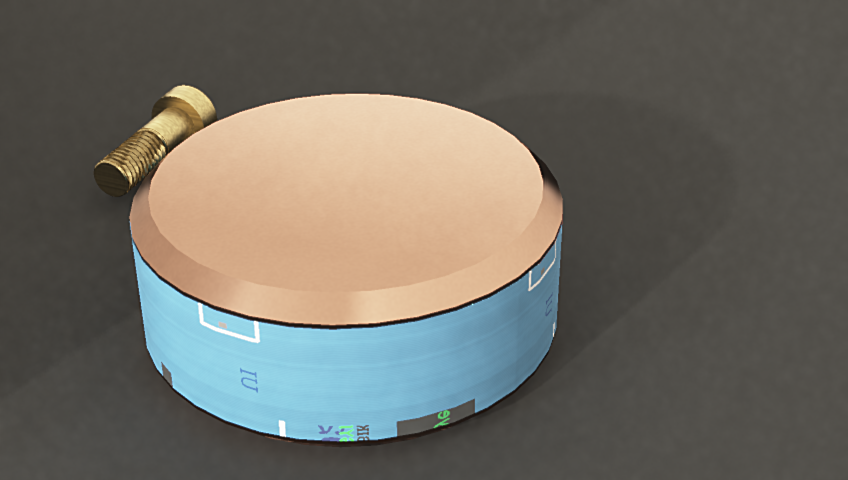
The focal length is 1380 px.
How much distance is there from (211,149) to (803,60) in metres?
0.196

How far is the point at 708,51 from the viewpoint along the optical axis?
40.4 centimetres

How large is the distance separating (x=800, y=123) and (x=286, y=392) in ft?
0.598

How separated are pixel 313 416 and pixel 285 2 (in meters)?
0.218

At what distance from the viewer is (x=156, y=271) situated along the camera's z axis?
25.1 cm

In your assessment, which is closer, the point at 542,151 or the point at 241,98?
the point at 542,151

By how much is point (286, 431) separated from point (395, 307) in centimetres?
3.3

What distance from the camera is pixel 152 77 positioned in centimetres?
39.1

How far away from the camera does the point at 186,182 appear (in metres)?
0.270

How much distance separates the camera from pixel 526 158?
0.912 feet

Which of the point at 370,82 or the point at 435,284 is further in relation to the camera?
the point at 370,82

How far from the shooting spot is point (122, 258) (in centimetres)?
31.2

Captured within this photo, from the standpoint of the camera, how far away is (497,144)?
28.3 centimetres

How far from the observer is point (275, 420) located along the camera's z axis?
250 millimetres

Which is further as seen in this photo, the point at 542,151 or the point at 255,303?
the point at 542,151

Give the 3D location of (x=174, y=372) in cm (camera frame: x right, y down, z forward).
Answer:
(-4.7, 2.5, 26.1)

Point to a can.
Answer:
[348,268]

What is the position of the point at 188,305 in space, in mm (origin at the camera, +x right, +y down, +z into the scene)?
(-42, 12, 246)
